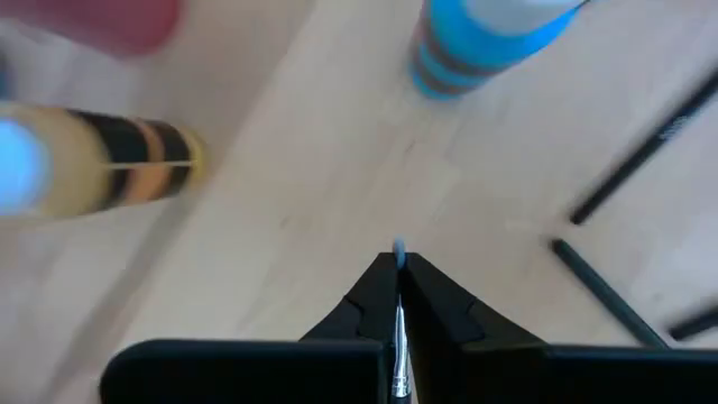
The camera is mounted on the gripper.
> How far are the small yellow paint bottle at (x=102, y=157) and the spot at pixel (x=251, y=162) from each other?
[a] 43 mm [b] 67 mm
b
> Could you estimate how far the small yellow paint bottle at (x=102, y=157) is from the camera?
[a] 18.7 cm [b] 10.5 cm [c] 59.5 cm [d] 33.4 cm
b
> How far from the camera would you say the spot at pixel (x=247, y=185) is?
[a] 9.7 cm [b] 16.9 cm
b
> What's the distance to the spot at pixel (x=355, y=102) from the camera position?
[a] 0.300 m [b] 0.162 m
b
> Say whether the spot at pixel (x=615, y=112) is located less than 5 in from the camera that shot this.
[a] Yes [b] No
b
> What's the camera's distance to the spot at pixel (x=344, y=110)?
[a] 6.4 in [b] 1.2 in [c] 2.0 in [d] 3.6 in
a
